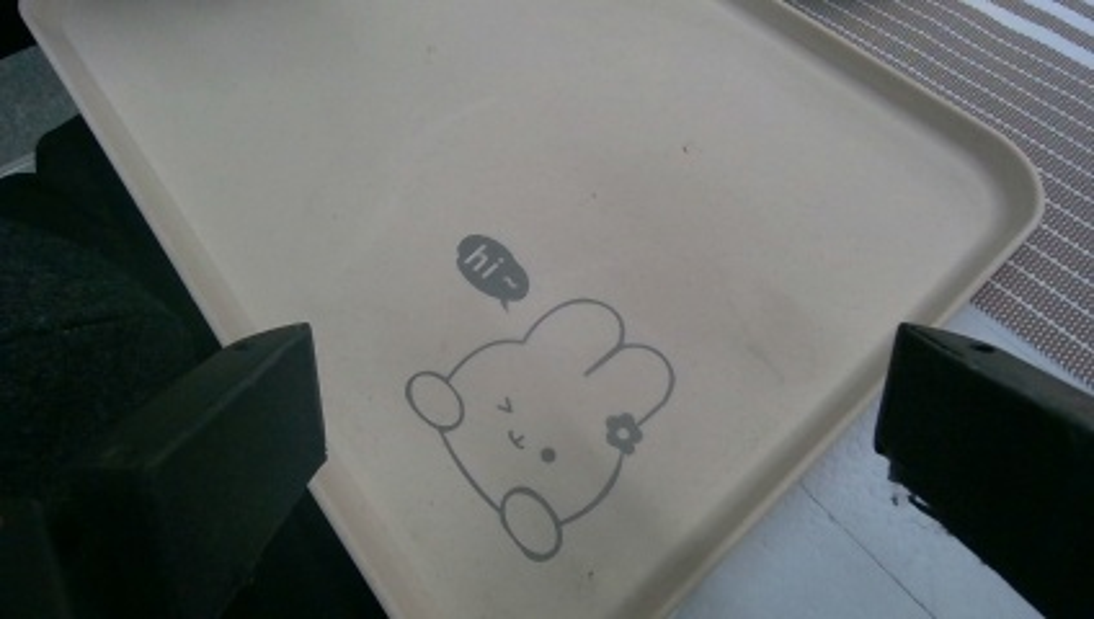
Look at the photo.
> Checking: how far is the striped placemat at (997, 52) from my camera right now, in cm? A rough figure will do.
26 cm
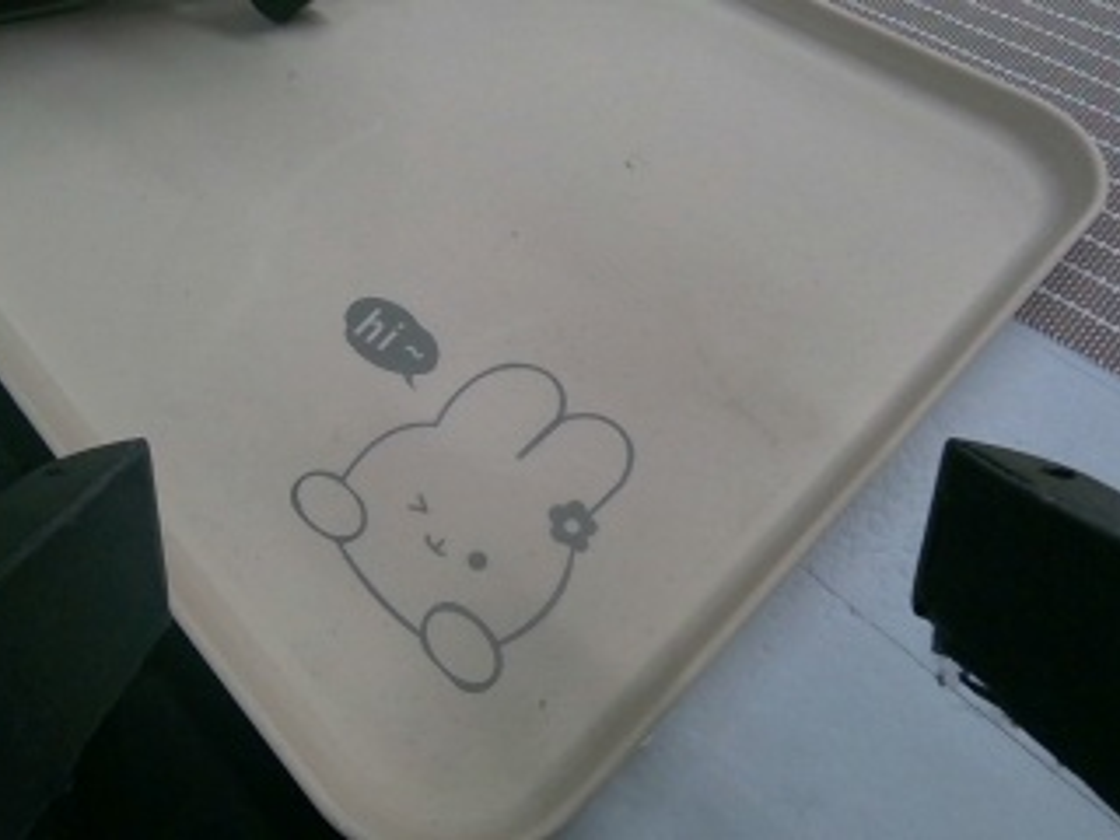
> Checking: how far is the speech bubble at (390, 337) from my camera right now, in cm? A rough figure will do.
21 cm
